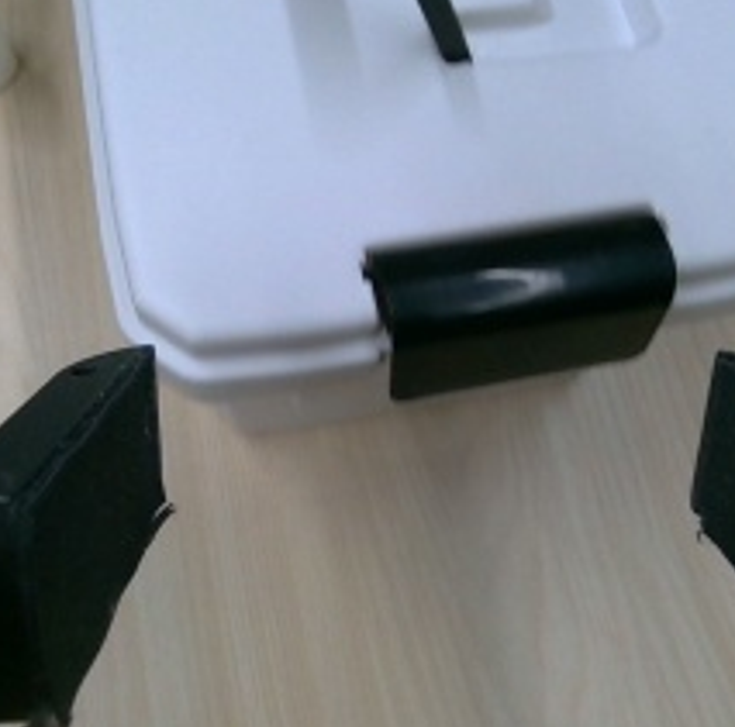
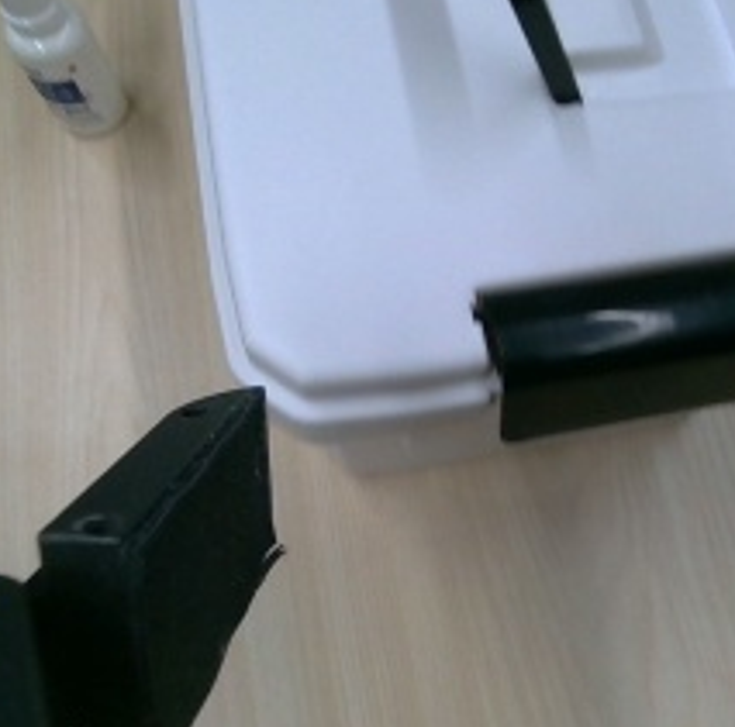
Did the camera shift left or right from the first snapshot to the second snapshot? Left.
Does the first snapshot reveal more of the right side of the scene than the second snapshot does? Yes.
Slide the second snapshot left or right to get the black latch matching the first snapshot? Left.
